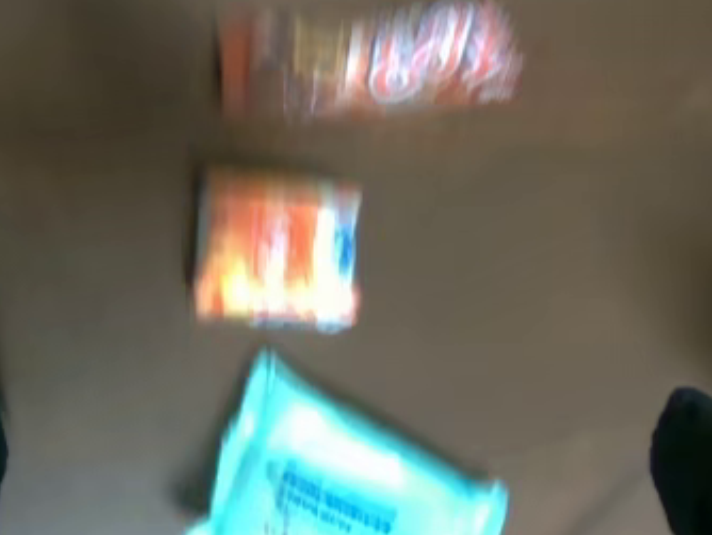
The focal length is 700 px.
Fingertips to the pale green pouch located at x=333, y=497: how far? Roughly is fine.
0.20 m
